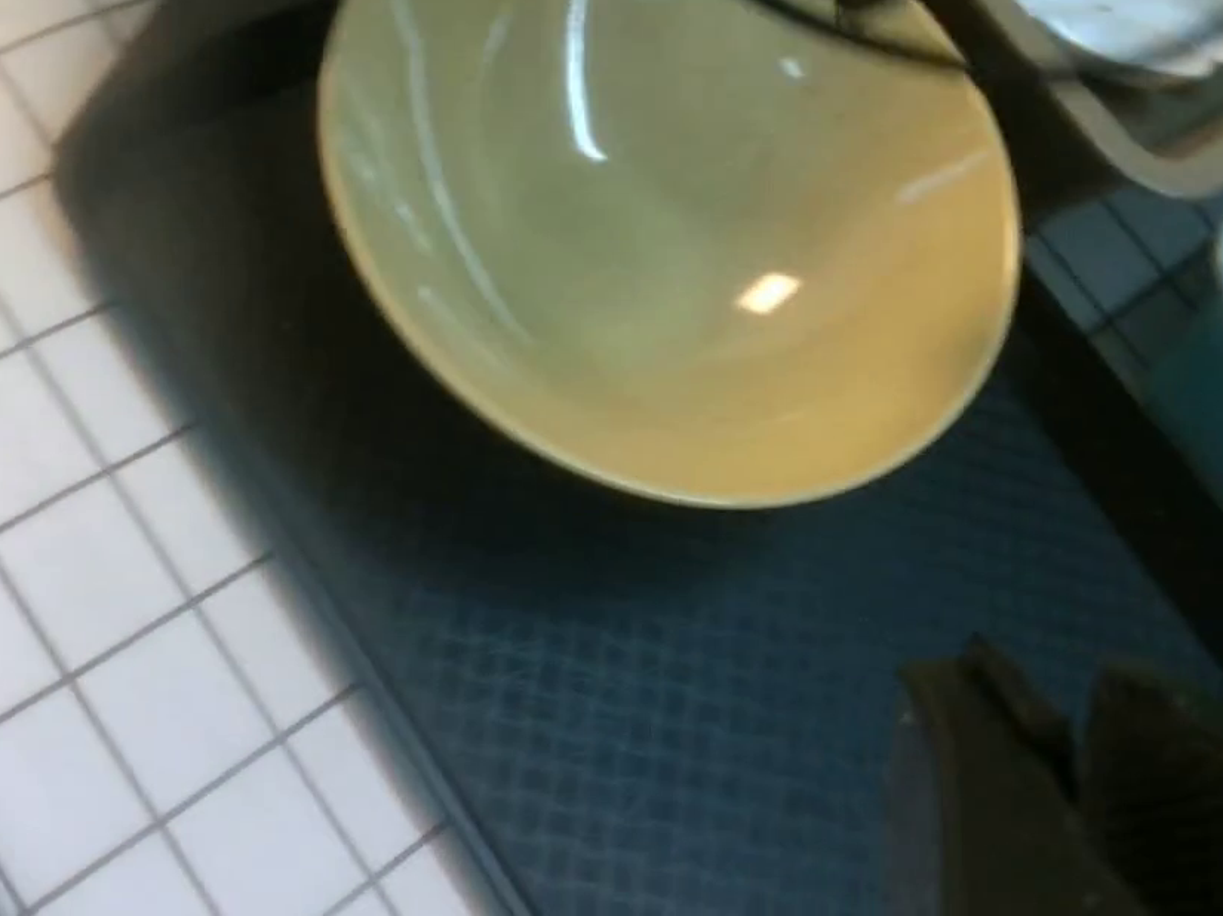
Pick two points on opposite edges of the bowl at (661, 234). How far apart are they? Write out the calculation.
Real size ≈ 21.1 cm
Edges: (333, 24), (976, 394)
Size in the image = √((976 − 333)² + (394 − 24)²) = 742 px
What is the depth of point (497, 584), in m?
0.41
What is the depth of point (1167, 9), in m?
0.53
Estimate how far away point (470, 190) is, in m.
0.44
